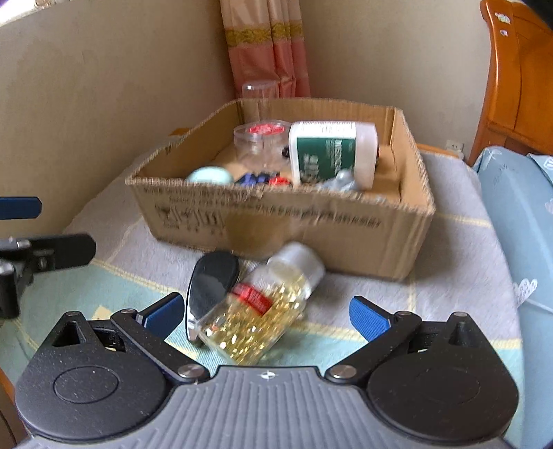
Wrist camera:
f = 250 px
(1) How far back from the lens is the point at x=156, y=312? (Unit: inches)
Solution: 3.8 in.
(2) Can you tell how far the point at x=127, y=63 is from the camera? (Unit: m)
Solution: 0.367 m.
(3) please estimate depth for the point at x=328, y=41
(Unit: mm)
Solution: 755 mm.
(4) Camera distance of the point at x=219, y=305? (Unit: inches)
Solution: 6.1 in.
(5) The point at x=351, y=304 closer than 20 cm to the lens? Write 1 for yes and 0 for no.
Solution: 1
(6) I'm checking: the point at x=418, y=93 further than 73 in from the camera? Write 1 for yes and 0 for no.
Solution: 0
